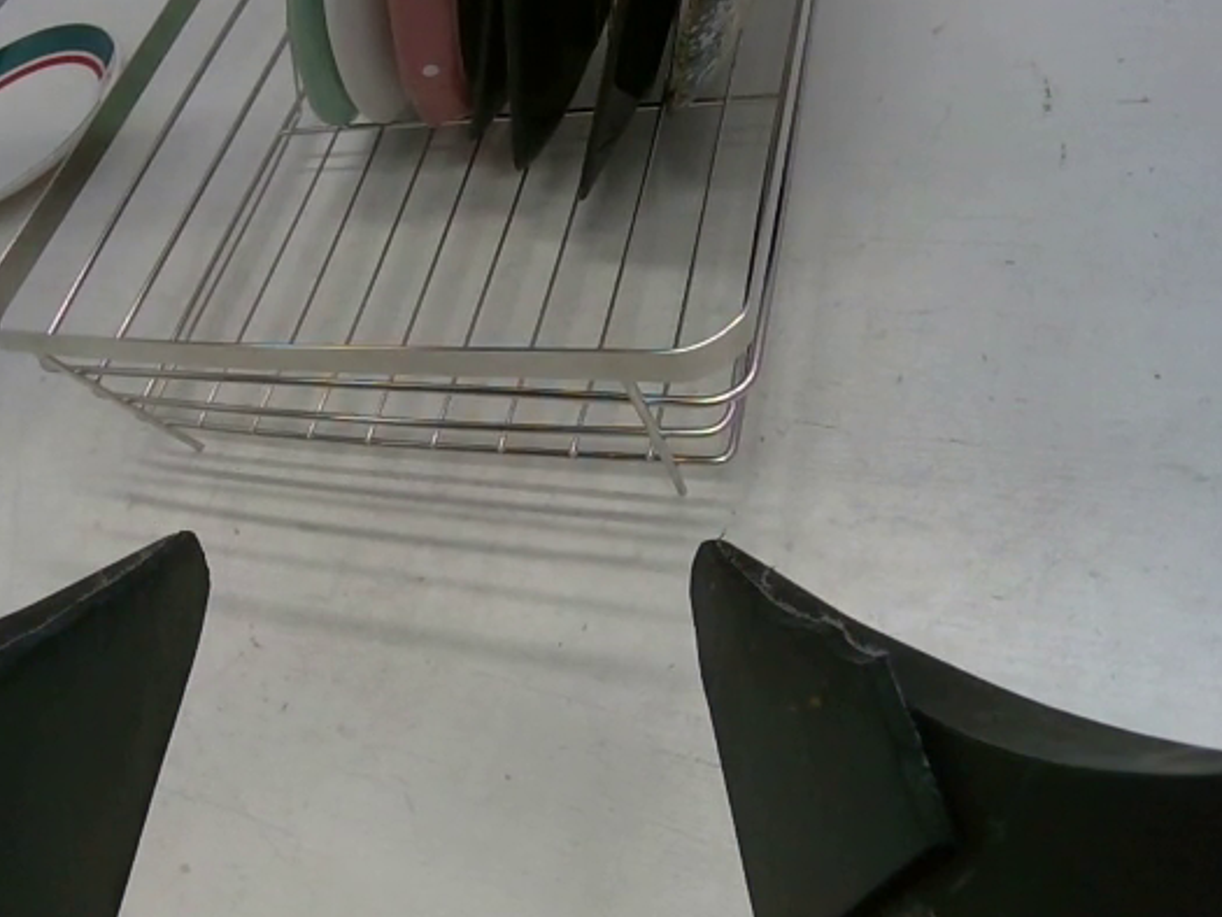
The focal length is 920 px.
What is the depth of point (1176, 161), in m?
0.354
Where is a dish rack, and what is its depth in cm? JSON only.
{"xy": [289, 278], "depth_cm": 48.5}
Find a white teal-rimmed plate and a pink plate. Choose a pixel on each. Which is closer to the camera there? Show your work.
White teal-rimmed plate: pixel (10, 115), depth ≈ 68.7 cm
Pink plate: pixel (434, 96), depth ≈ 42.3 cm
Depths: 42.3 < 68.7
Closer: pink plate
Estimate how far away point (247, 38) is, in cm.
63.7
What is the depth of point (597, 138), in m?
0.368
